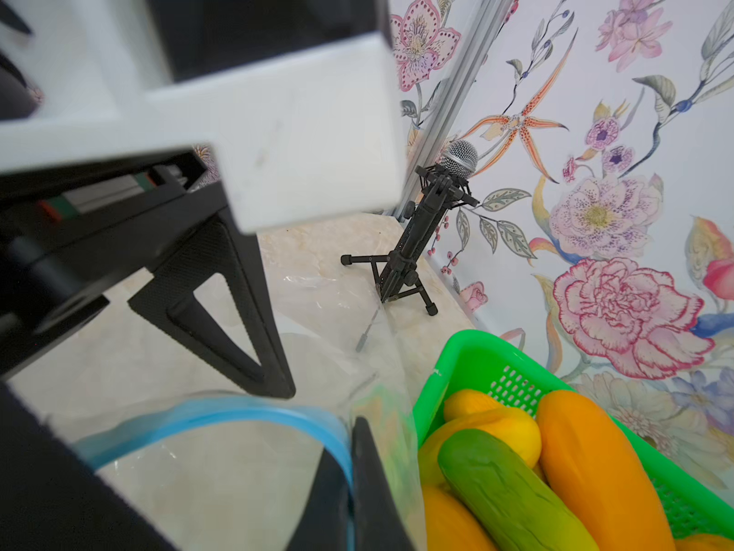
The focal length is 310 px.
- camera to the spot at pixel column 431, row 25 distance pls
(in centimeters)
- 53.4 centimeters
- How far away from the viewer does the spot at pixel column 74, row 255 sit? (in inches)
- 2.7 inches
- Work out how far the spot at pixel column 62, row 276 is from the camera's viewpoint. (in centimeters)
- 6.5 centimeters
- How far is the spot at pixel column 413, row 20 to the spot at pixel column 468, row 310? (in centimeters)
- 49.2 centimeters
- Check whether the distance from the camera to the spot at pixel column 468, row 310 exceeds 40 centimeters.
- yes
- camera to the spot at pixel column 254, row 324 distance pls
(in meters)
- 0.118 meters
